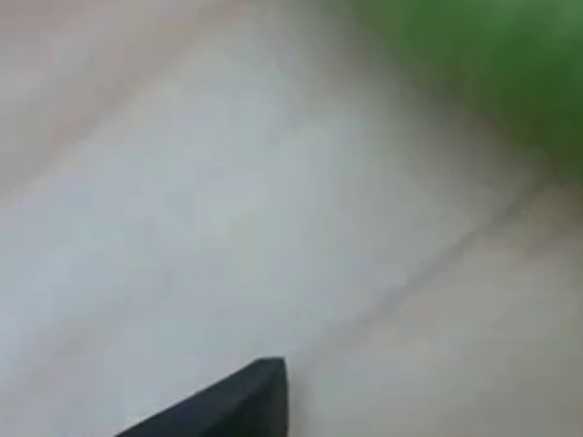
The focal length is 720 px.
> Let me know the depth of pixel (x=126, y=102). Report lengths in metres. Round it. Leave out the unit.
0.13
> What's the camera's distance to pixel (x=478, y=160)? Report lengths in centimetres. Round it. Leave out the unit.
12
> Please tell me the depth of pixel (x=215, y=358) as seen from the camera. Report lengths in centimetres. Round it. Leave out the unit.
11
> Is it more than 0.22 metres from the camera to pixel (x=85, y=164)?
No
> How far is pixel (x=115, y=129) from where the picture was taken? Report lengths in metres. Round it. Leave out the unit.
0.13
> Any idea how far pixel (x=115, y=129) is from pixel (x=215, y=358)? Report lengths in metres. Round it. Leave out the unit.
0.04
